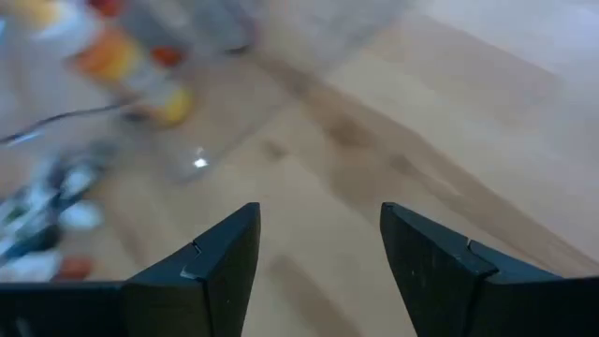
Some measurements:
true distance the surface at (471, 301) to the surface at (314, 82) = 177 millimeters
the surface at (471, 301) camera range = 61 millimeters
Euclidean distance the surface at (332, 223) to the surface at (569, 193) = 118 millimeters
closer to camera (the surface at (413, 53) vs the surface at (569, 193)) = the surface at (569, 193)
